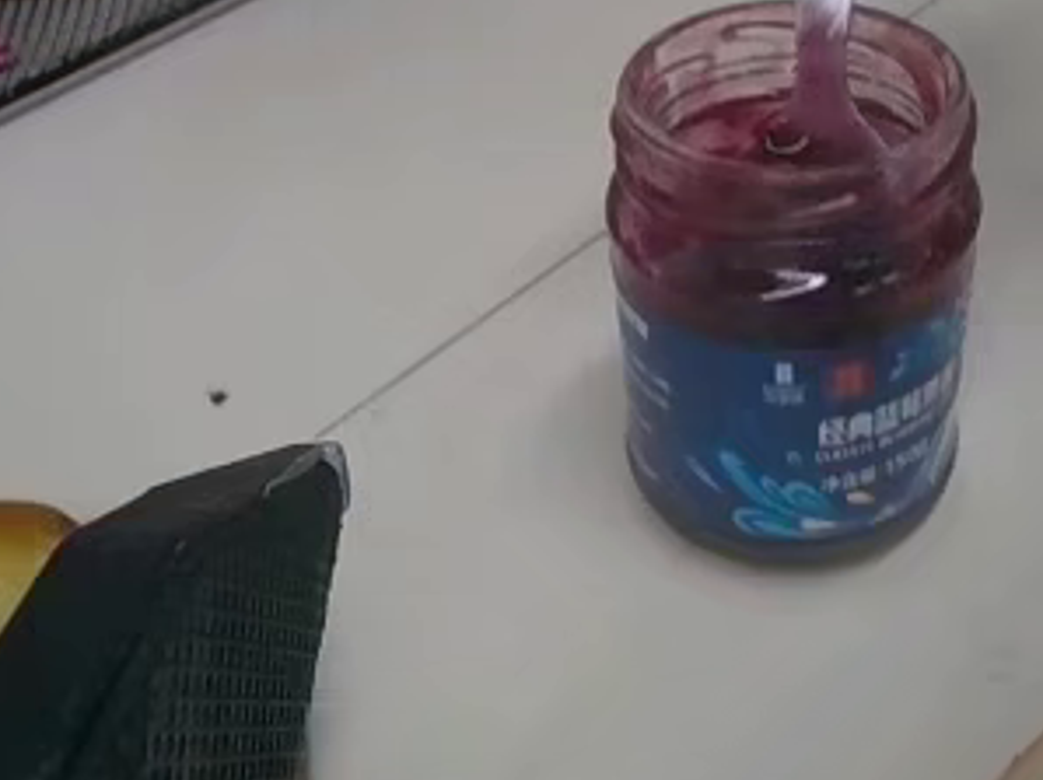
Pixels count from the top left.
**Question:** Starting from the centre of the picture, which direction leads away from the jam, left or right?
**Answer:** left

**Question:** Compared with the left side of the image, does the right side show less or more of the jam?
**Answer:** more

